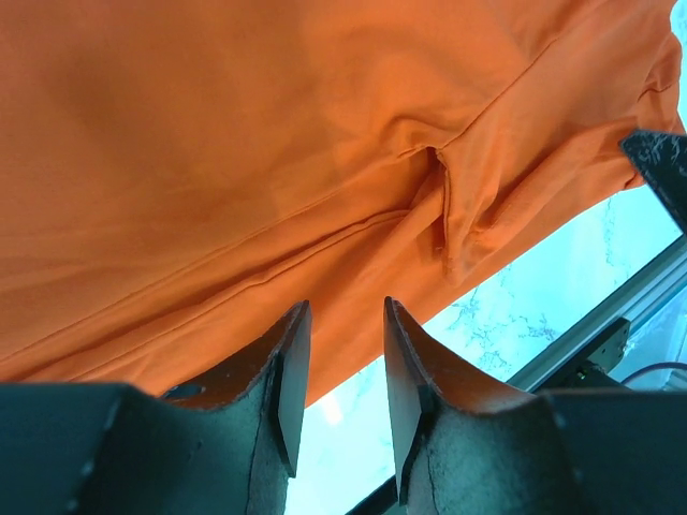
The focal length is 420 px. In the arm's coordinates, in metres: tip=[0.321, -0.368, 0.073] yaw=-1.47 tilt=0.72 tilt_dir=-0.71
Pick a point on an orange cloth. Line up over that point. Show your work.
Orange cloth: at (218, 163)
Where the gripper would land: (280, 259)
Error right in the image ≈ -0.023 m
Error up in the image ≈ 0.047 m
Image right, in the arm's axes = (cos(yaw), sin(yaw)) = (cos(-1.47), sin(-1.47)) = (0.101, -0.995)
Image up, in the arm's axes = (-sin(yaw), cos(yaw)) = (0.995, 0.101)
Move = error right · image right + error up · image up = -0.023 · (0.101, -0.995) + 0.047 · (0.995, 0.101) = (0.044, 0.028) m
Goal = tip + move = (0.321, -0.368) + (0.044, 0.028) = (0.365, -0.340) m
Distance to move = √(0.044² + 0.028²) = 0.052 m
Already lined up (within 0.02 m)? 0.052 ≥ 0.02, so no
